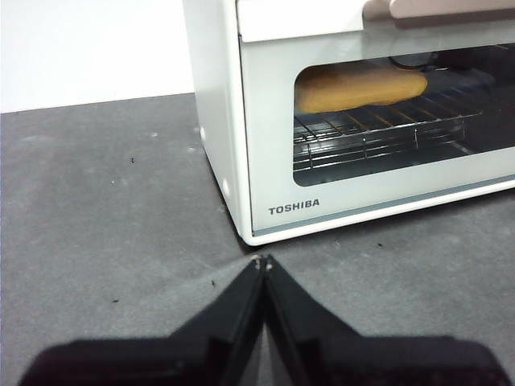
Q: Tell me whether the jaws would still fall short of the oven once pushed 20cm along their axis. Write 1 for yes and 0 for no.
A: 1
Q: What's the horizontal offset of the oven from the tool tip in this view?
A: Right by 12cm
